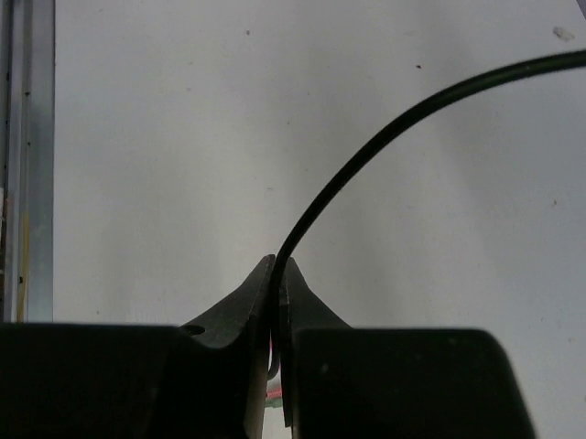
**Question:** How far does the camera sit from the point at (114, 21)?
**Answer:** 39.5 centimeters

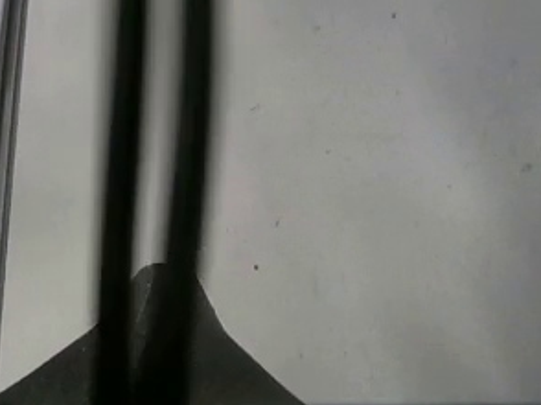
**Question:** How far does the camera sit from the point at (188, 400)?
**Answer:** 8.0 centimeters

